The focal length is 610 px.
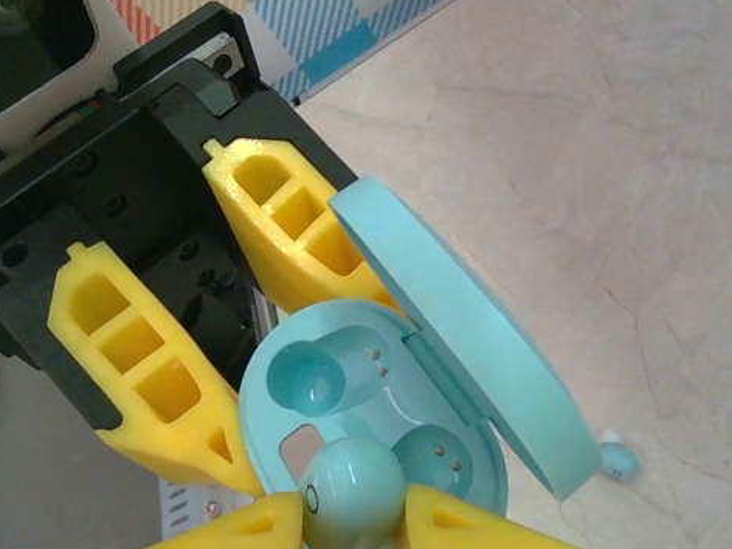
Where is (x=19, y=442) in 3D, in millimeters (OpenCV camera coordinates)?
(-347, 168, 588)

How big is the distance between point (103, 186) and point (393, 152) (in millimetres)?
399

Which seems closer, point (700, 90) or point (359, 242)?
point (359, 242)

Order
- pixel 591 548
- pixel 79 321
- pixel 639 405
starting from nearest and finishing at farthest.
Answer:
pixel 79 321
pixel 591 548
pixel 639 405

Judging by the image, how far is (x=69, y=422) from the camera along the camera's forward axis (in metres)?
0.566

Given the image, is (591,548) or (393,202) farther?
(591,548)

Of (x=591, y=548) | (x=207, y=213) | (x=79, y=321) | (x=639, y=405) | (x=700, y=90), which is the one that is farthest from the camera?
(x=700, y=90)

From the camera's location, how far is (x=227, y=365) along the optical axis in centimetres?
47.5

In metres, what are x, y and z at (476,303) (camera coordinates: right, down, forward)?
(0.014, 0.004, 0.077)

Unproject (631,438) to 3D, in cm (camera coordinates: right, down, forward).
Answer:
(14.4, 8.9, 33.1)

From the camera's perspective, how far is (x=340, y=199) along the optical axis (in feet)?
0.293

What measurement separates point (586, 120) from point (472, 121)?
0.091 m

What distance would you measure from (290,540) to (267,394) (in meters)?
0.045

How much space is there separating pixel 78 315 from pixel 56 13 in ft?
0.183

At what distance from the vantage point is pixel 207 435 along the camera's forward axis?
0.114m

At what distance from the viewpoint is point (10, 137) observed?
0.139 metres

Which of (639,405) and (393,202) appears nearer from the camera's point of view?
(393,202)

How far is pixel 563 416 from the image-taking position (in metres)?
0.076

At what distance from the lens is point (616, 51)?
1.514 ft

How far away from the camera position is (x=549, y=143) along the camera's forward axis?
0.451 meters

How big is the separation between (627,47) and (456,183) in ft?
0.516

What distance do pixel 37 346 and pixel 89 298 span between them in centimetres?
1.3

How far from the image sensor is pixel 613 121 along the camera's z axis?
434 millimetres
